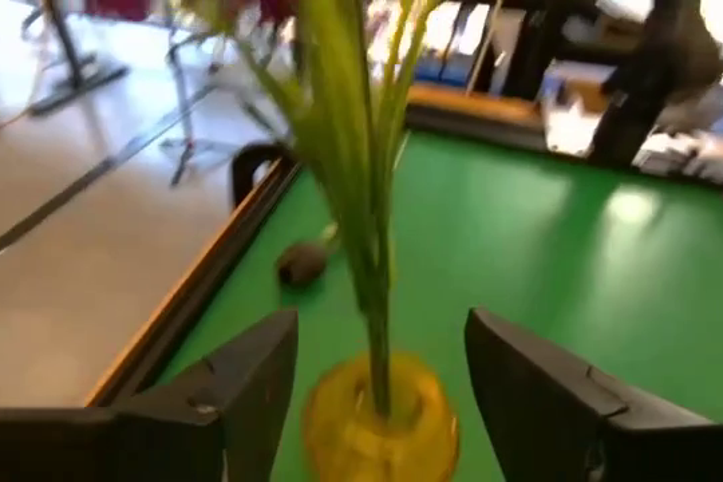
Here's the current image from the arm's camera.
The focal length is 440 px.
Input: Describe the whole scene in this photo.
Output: A yellow vase holding green stems stands between two dark gripper fingers, above a green surface with a dark and wooden edge. A small dark rounded object lies on the surface behind it. The background is a blurry, cluttered room with a pale floor and equipment stands.
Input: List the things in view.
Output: Yellow vase, green stems, gripper fingers, green tabletop, small dark object, floor, stands
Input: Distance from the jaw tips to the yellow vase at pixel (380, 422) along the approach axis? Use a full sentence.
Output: In the pointing direction, the distance still to close between the jaws and the yellow vase at pixel (380, 422) is 2.1 inches.
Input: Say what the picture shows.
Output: A gripper's two dark fingers are positioned on either side of a yellow vase with green stems at a green table.
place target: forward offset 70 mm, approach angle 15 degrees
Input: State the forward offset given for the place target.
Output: 70 mm
